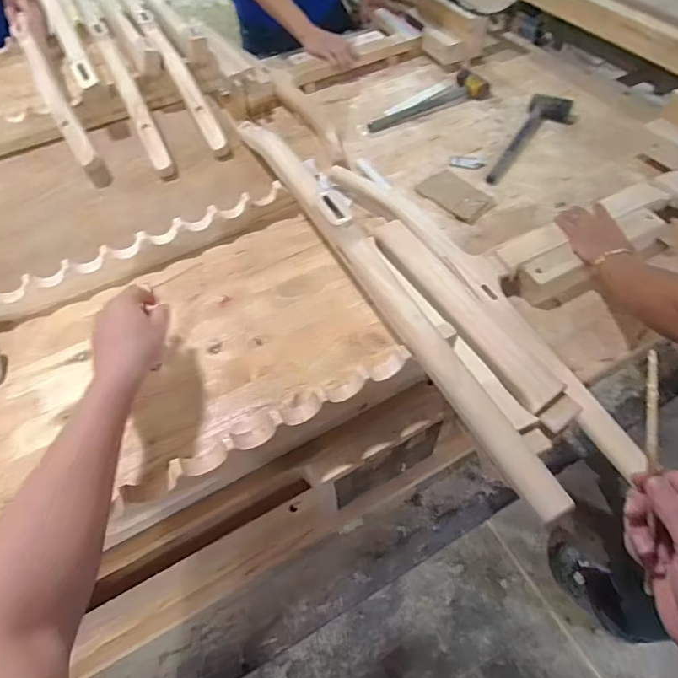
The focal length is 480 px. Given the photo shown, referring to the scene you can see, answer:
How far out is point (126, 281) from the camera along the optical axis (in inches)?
25.91

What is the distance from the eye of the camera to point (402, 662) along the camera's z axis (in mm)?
1188

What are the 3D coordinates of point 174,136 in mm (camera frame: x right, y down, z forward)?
(-302, -376, 866)

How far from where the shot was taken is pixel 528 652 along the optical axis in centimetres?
118.7

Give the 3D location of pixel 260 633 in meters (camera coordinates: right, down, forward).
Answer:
(-0.091, 0.340, 0.588)

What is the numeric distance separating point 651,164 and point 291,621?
104.9cm

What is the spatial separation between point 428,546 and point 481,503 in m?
0.091

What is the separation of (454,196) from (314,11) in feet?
2.597

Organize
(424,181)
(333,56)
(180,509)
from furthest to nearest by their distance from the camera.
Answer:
(333,56) > (424,181) > (180,509)

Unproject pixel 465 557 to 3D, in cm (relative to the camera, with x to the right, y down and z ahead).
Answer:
(33.0, 56.7, 131.6)

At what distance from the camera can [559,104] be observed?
105.7cm

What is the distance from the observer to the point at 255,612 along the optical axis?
60.8cm

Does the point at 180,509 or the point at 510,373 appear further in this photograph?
the point at 510,373

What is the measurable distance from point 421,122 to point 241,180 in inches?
20.94

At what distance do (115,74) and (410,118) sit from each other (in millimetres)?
633

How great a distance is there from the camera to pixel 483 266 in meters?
0.796

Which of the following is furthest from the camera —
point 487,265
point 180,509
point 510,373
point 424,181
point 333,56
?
point 333,56

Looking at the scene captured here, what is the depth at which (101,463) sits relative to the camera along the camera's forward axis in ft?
1.254

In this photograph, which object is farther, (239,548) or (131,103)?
(131,103)

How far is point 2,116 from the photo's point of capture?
83.3 cm

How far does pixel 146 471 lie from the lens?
19.75 inches

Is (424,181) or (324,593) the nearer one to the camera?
(324,593)

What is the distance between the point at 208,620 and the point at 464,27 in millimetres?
1348
